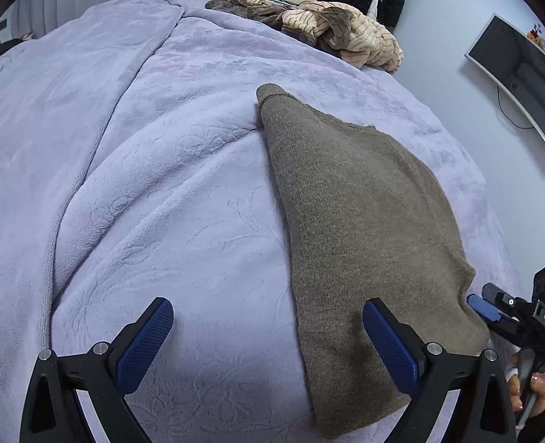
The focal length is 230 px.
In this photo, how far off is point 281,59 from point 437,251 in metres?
0.38

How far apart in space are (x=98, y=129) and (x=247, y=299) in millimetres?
219

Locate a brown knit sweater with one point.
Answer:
[361,232]

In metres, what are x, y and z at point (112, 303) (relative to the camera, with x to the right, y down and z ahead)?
(-0.100, 0.050, 0.111)

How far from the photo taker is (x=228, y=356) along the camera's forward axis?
0.11 m

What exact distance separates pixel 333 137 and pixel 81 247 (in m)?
0.22

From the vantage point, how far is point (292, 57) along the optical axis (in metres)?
0.34

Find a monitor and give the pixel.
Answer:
(522, 79)

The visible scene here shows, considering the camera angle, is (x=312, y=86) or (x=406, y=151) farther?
(x=312, y=86)

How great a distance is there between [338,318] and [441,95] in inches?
59.85

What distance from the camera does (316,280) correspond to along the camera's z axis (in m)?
0.13

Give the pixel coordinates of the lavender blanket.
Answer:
[153,164]

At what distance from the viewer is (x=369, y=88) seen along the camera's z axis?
335mm

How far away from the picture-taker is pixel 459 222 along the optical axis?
9.89 inches

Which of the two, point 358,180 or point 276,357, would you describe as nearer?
point 276,357

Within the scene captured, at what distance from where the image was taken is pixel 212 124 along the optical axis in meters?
0.20

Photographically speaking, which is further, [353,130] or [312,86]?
[312,86]

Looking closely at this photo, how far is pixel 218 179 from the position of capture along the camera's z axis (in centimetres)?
18.2

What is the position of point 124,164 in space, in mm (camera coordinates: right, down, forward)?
(-119, -48, 155)

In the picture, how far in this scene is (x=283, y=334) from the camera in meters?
0.13
